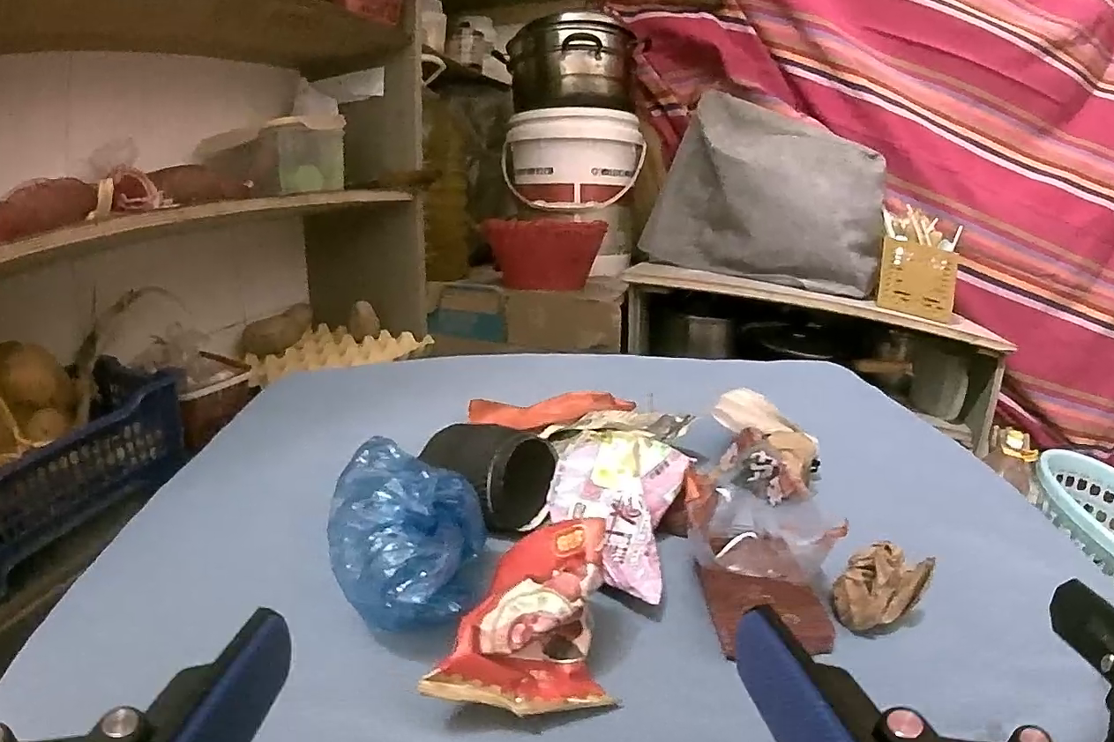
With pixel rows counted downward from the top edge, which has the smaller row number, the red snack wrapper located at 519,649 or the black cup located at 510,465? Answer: The black cup
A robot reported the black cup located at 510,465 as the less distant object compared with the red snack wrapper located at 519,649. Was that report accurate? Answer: No
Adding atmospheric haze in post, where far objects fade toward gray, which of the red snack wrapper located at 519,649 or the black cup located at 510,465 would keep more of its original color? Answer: The red snack wrapper
